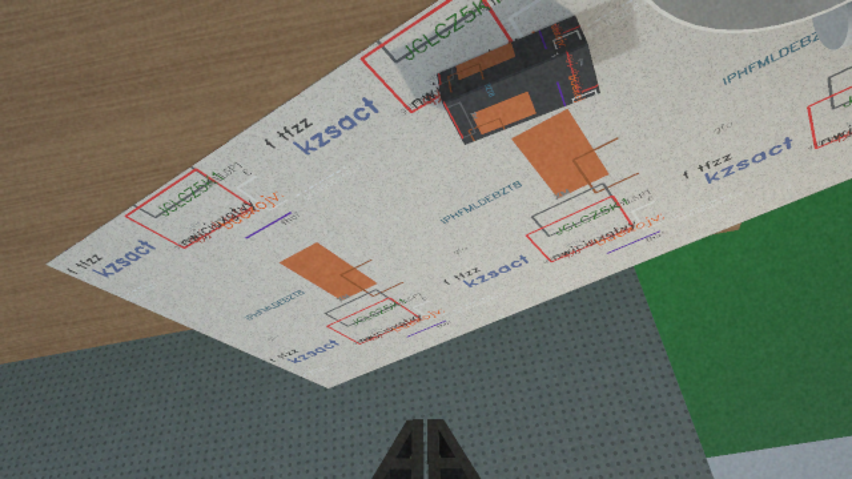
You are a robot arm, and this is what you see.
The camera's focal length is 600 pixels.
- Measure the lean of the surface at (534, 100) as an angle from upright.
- 90 deg.
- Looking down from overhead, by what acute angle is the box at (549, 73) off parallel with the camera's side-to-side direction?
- 24 deg.
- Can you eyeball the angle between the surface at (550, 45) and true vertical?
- 0 deg.
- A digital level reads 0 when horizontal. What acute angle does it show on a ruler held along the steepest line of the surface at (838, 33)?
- 90 deg.
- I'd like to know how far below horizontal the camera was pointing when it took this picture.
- 38 deg.
